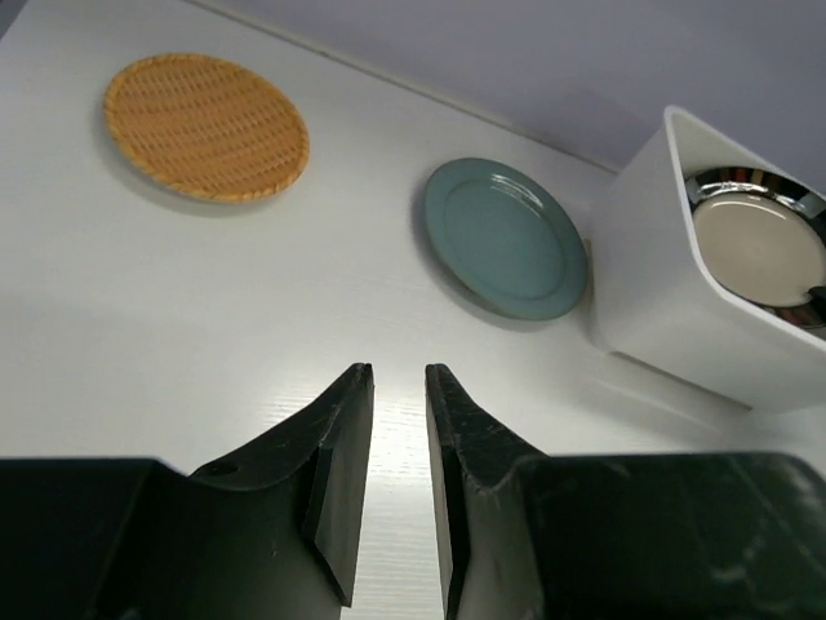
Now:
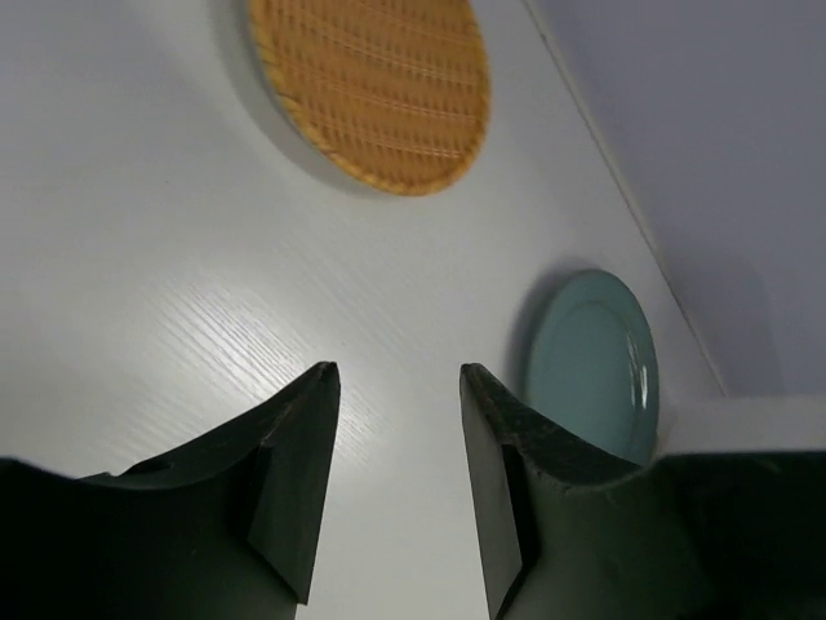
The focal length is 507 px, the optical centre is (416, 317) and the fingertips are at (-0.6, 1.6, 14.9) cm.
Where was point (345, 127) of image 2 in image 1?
[217, 180]
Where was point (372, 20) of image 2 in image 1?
[198, 117]
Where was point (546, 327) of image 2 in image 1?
[430, 215]
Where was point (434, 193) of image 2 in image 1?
[292, 182]
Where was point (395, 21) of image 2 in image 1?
[212, 109]
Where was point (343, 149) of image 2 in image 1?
[221, 190]
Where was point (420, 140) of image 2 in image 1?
[268, 160]
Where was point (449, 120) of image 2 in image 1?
[280, 139]
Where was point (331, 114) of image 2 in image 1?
[204, 178]
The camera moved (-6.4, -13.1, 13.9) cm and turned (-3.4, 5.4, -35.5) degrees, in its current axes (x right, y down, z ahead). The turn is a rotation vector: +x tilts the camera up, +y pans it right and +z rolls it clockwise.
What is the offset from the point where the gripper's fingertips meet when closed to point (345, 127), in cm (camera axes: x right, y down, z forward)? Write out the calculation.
In image 1: (217, 180)
Lens distortion: small
Without the rotation = (217, 180) rotated by (3.4, -5.4, 35.5) degrees = (292, 33)
Parallax in y = 33 − 127 = -94 px
Pixels from centre = 33 − 317 = -284 px
Depth = (focal length × move down − pixels from centre × move ahead) ÷ parallax = (507 × (-13.1) − (-284) × 13.9) ÷ (-94) = (-6641.7 − (-3947.6)) ÷ (-94) = -2694.1 ÷ (-94) = 28.7 cm
Right of the camera = (x − centre x) × depth ÷ focal length = (345 − 416) × 28.7 ÷ 507 = -4.0 cm
Down from the camera = (y − centre y) × depth ÷ focal length = (127 − 317) × 28.7 ÷ 507 = -10.8 cm
Offset = (right, down, depth) − fingertips = (-4.0, -10.8, 28.7) − (-0.6, 1.6, 14.9) = (-3.4, -12.4, 13.8) cm
Between the fingers? no
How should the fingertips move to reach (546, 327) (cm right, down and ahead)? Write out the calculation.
In image 1: (430, 215)
Lens distortion: small
Without the rotation = (430, 215) rotated by (3.4, -5.4, 35.5) degrees = (451, 199)
Parallax in y = 199 − 327 = -128 px
Pixels from centre = 199 − 317 = -118 px
Depth = (focal length × move down − pixels from centre × move ahead) ÷ parallax = (507 × (-13.1) − (-118) × 13.9) ÷ (-128) = (-6641.7 − (-1640.2)) ÷ (-128) = -5001.5 ÷ (-128) = 39.1 cm
Right of the camera = (x − centre x) × depth ÷ focal length = (546 − 416) × 39.1 ÷ 507 = 10.0 cm
Down from the camera = (y − centre y) × depth ÷ focal length = (327 − 317) × 39.1 ÷ 507 = 0.8 cm
Offset = (right, down, depth) − fingertips = (10.0, 0.8, 39.1) − (-0.6, 1.6, 14.9) = (10.6, -0.8, 24.2) cm
Between the fingers? no
